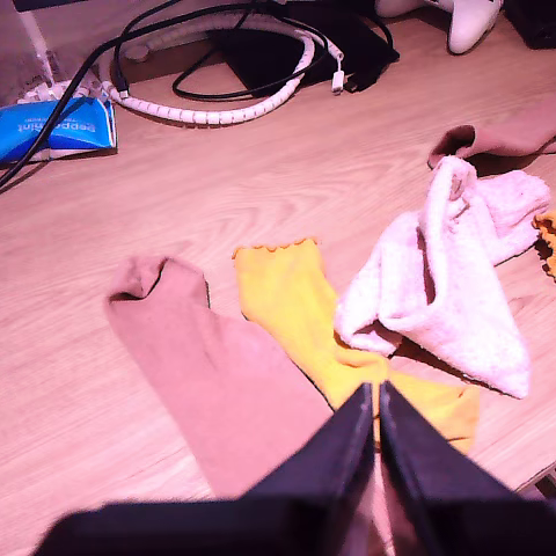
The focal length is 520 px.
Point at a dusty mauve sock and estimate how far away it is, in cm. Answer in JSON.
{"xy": [246, 408], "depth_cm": 31.8}
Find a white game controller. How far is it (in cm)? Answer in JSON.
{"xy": [463, 31], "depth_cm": 61.0}
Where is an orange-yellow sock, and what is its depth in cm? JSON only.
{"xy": [286, 294], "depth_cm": 36.7}
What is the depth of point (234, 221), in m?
0.438
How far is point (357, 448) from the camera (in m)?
0.098
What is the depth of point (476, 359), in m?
0.315
